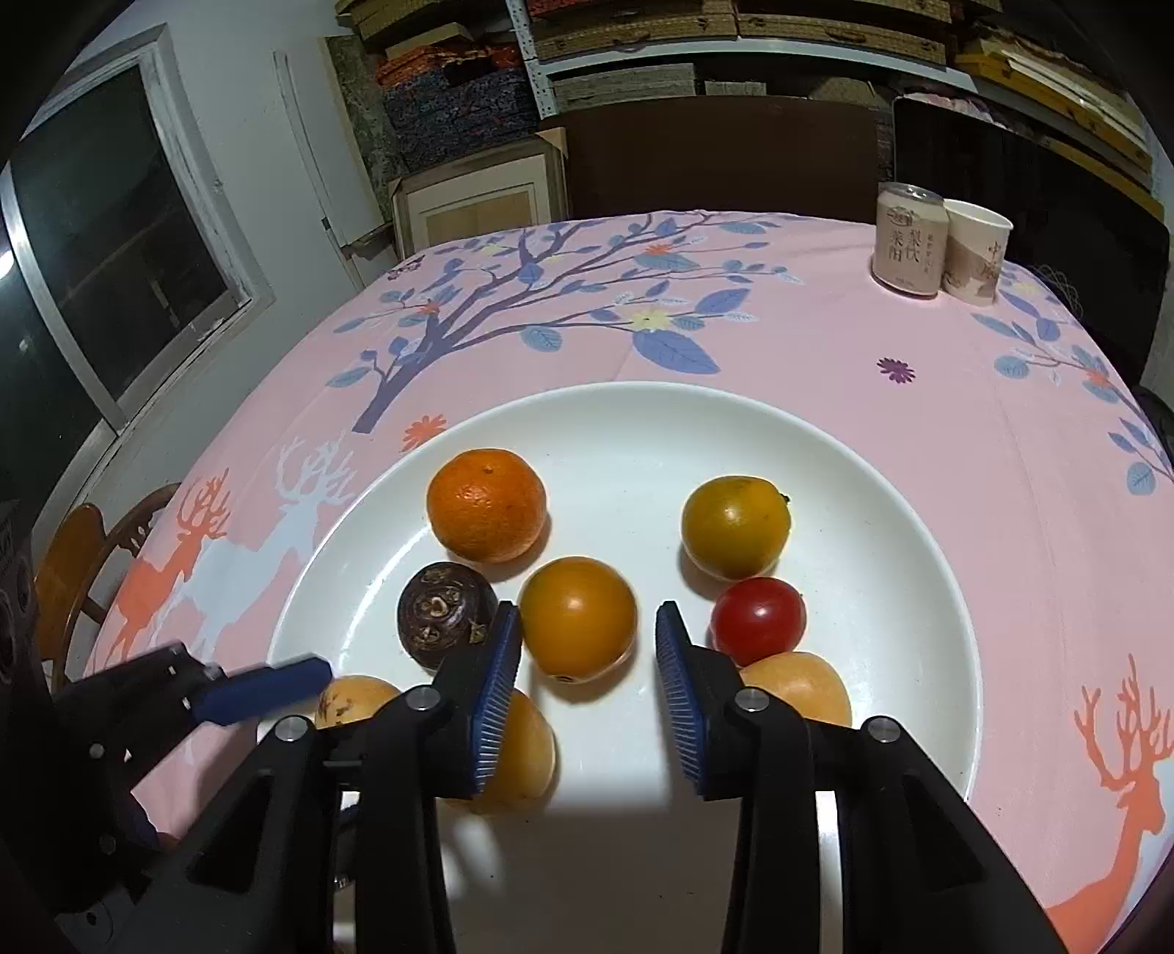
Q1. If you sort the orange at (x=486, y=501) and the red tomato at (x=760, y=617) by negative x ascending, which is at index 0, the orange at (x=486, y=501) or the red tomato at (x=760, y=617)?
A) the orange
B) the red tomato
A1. B

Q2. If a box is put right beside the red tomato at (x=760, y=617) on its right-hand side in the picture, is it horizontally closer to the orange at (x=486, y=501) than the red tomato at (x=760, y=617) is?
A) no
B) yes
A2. A

